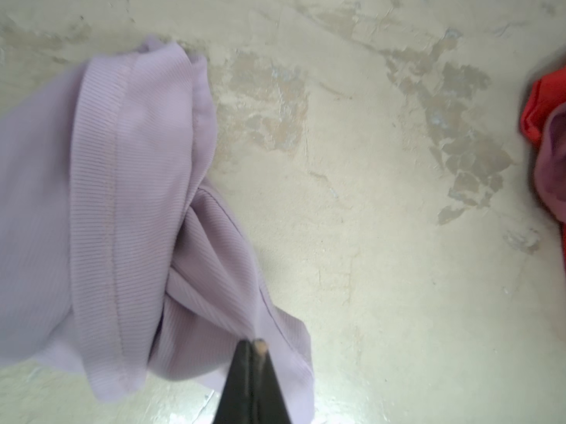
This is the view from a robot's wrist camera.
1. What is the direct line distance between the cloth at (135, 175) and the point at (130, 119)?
Approx. 2.9 cm.
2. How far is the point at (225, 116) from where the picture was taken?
Approx. 21.4 cm.
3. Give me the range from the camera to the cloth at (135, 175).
Approx. 12.5 cm.
